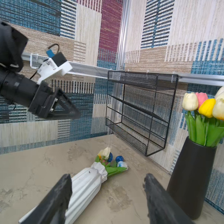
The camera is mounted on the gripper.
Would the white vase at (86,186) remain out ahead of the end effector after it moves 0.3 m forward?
Nope
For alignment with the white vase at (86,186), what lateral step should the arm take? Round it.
Left: 0.06 m
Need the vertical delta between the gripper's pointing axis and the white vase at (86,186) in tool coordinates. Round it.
Down: 0.24 m
